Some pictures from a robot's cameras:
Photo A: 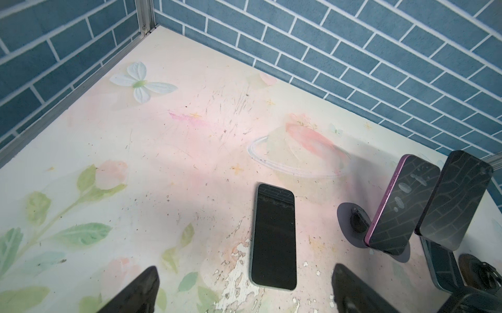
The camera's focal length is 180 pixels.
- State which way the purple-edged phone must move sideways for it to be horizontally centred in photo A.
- Left
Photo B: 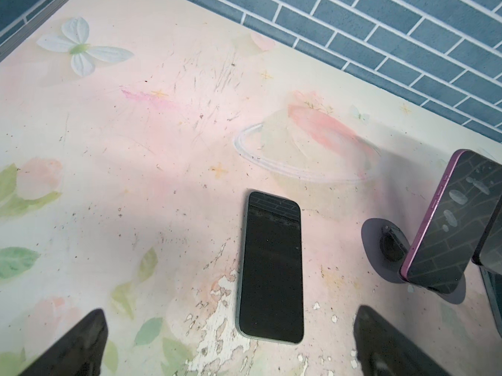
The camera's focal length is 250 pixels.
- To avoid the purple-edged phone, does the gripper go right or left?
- Left
